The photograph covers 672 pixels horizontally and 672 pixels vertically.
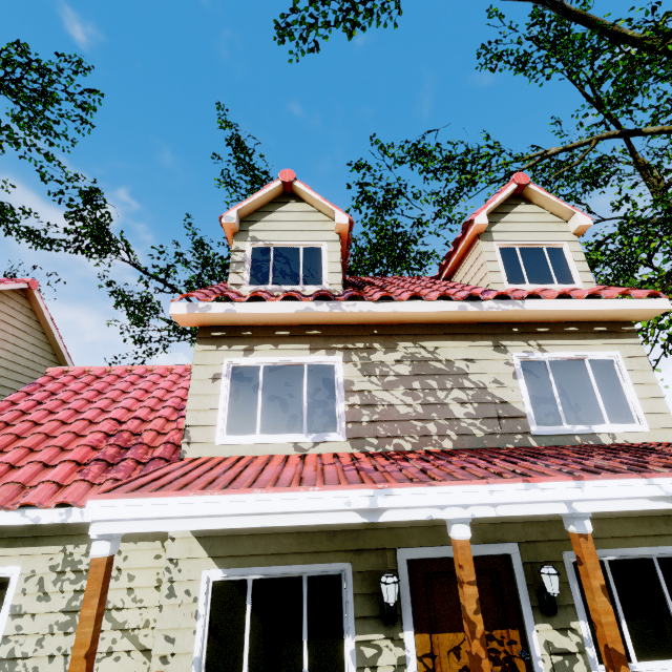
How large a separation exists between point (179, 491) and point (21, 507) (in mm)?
4065

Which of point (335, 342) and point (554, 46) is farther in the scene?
point (554, 46)

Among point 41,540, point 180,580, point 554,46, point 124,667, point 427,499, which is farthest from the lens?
point 554,46

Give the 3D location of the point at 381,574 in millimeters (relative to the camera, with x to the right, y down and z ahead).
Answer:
(596, 3119, 4387)

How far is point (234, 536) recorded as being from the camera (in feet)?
15.4

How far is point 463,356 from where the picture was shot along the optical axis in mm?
5887

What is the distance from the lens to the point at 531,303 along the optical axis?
19.0 ft

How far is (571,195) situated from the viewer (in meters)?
28.9

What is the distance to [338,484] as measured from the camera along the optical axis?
3.26 m

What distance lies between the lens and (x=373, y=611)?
14.5 ft

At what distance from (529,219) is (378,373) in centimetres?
485

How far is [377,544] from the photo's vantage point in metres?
4.71

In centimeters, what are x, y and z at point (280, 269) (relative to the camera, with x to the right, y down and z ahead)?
(-106, -129, 648)

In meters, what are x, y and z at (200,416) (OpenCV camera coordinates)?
(-2.14, 1.26, 5.29)

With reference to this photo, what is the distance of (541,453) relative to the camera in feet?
15.3

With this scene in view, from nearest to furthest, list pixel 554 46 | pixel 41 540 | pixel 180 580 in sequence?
pixel 180 580, pixel 41 540, pixel 554 46

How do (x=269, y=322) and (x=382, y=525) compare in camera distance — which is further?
(x=269, y=322)

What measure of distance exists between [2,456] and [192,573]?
4525mm

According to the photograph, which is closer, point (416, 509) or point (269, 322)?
point (416, 509)

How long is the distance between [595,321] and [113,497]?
25.6ft

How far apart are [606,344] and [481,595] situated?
186 inches

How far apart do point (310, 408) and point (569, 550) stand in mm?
4248

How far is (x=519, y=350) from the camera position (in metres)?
5.99
